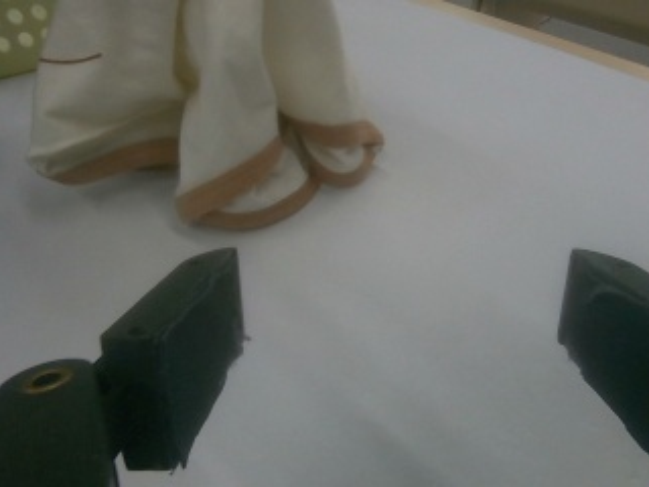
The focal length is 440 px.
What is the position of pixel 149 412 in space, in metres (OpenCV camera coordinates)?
(-0.027, 0.026, 0.070)

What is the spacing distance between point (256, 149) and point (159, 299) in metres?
0.136

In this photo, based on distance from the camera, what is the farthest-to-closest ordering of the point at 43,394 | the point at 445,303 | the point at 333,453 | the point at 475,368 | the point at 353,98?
the point at 353,98 > the point at 445,303 > the point at 475,368 > the point at 333,453 > the point at 43,394

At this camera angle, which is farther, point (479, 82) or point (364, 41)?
point (364, 41)

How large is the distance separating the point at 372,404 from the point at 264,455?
0.130ft

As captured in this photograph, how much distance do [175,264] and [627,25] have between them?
5.572ft

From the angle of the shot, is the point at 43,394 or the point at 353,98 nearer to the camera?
the point at 43,394

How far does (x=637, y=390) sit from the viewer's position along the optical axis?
0.068 meters

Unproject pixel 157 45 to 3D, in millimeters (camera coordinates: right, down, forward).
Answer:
(-69, -83, 190)

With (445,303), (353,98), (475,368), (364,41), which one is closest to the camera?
(475,368)

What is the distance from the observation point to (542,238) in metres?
0.215

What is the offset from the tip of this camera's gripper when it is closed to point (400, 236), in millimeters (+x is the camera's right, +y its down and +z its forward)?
(20, -10, 106)

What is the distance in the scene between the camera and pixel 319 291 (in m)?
0.194

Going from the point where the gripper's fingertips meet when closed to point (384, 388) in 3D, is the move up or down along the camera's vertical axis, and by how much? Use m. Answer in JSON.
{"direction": "down", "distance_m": 0.047}

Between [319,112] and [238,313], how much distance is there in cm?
13.9

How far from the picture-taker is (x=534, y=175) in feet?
0.830

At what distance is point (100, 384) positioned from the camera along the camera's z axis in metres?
0.069

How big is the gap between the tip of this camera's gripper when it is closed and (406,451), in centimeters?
7.1

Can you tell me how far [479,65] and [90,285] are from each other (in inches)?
13.03

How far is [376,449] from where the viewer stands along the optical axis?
14.5 centimetres

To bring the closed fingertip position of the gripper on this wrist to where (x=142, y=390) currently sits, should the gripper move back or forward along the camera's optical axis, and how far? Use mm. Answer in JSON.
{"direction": "back", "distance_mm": 42}

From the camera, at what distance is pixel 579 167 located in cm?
25.8

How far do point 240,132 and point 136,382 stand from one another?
0.146 metres

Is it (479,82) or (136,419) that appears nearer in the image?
(136,419)

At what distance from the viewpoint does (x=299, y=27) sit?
0.192 m

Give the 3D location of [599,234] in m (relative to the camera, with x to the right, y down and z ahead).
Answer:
(0.143, -0.005, 0.217)

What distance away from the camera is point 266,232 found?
8.70 inches
